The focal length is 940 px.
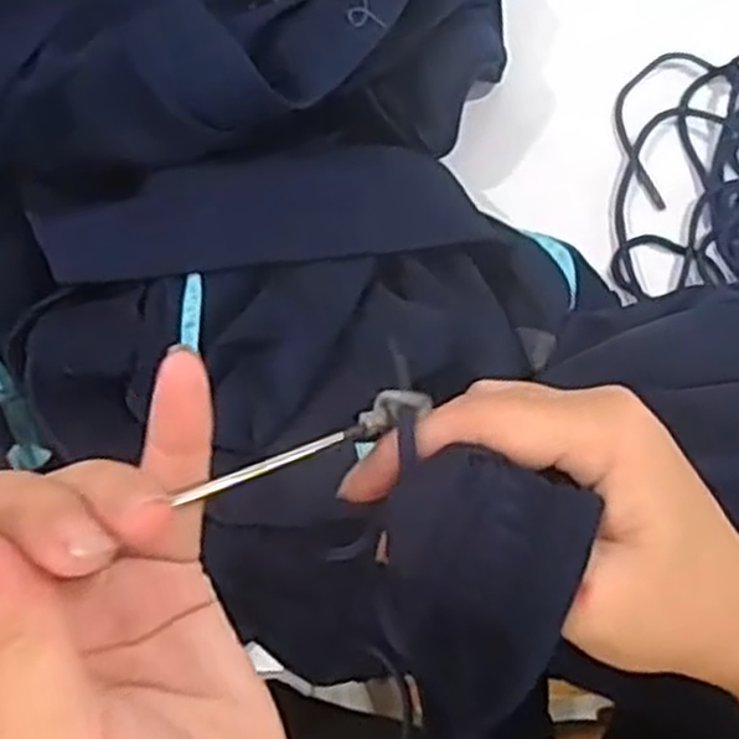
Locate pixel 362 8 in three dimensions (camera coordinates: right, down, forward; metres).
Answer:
(-0.003, -0.201, 0.503)

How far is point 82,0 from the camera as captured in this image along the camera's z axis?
17.29 inches

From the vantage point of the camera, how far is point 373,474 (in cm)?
26.5

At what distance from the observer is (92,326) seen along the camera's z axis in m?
0.478

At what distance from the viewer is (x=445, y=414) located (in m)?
0.262

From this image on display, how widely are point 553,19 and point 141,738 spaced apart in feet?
1.711

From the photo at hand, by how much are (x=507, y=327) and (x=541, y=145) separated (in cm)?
14.0

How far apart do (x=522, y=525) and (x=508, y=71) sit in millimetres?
405

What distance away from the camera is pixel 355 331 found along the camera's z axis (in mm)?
472

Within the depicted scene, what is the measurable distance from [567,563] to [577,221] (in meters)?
0.346

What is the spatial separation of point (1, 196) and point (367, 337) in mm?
205

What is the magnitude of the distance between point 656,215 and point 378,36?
19.6 cm

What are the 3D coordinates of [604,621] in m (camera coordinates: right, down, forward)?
(0.062, 0.065, 0.250)

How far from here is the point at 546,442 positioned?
26.0cm

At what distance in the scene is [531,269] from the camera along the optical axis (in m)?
0.494

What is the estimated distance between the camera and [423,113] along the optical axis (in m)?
0.525

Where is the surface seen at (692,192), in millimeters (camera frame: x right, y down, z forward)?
(195, -108, 550)

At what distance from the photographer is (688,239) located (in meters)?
0.542
